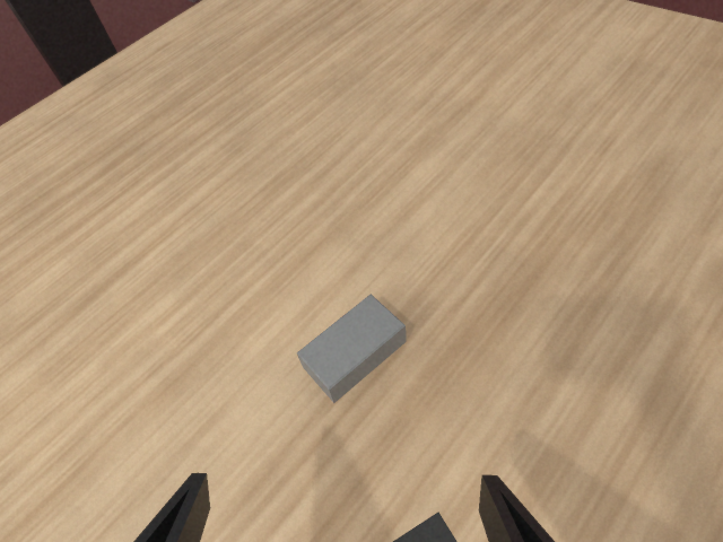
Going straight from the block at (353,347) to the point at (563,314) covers 115 mm.
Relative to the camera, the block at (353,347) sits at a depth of 245 mm.
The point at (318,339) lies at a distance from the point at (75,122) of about 323 mm.
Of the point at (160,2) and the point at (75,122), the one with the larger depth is the point at (160,2).
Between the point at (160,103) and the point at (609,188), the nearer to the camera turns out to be the point at (609,188).
